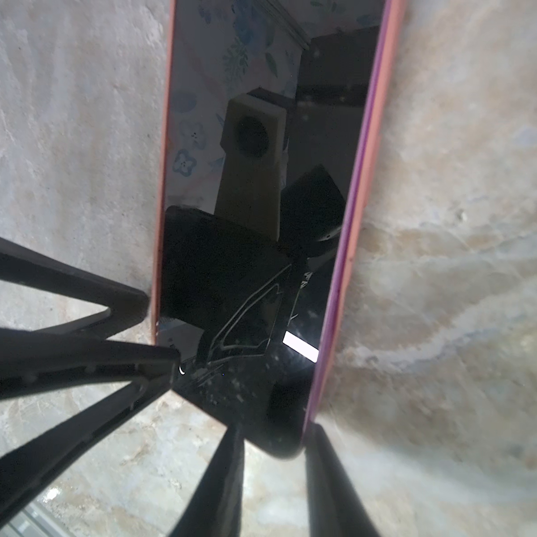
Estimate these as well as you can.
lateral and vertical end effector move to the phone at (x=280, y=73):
Right 0 inches / up 4 inches.
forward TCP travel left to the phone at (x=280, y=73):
2 inches.
